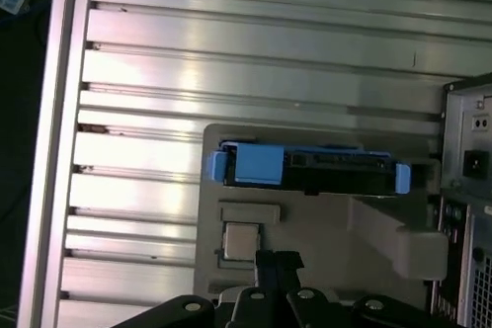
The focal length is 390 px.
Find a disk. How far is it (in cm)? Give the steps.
Position in the image: (306, 169)
Opposite edges: (315, 193), (317, 146)
Size in the image = √((317 - 315)² + (193 - 146)²) = 47 px
Physical size ≈ 2.8 cm
Depth = focal length × physical size / size in the image = 390 × 2.8 / 47 = 23.2 cm
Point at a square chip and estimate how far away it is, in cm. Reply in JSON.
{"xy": [240, 241], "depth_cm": 35.7}
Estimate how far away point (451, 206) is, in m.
0.349
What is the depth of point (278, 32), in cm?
38.6
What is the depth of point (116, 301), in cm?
37.0
